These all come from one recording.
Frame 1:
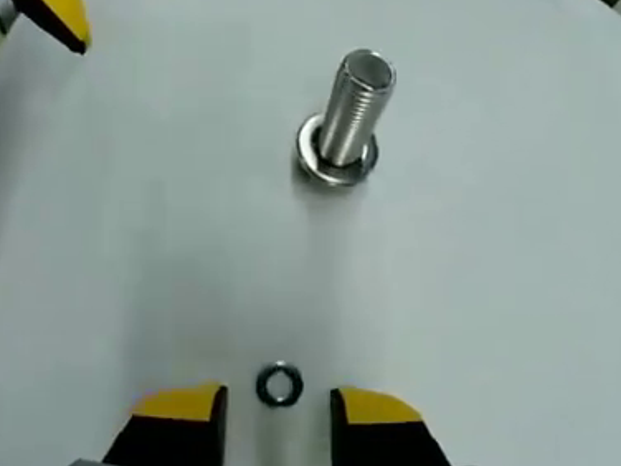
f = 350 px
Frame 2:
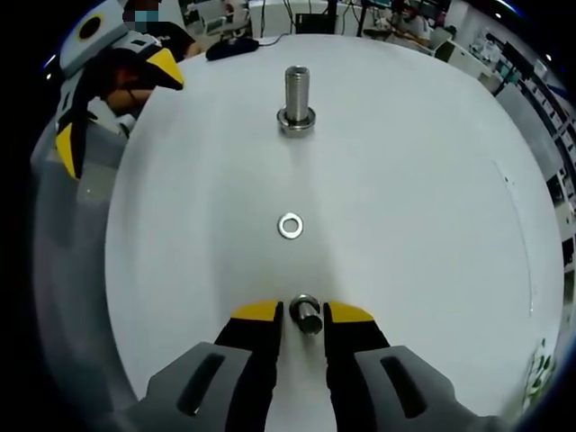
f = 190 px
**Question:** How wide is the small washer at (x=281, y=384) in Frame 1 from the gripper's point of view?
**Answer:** roughly 0.019 meters

